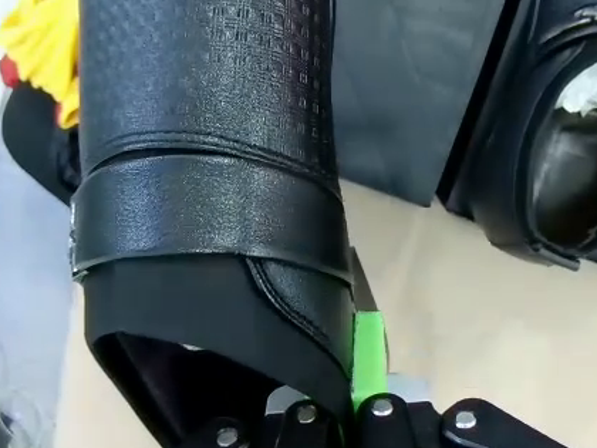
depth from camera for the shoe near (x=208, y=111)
approximately 4.2 inches
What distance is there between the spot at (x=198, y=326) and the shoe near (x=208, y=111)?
approximately 1.8 inches
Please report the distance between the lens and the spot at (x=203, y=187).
approximately 4.1 inches
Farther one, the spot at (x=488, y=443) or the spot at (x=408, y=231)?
the spot at (x=408, y=231)
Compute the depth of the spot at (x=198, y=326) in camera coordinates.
approximately 4.0 inches
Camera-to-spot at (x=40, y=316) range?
approximately 53.8 inches
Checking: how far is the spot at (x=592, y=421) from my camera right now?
approximately 14.4 inches
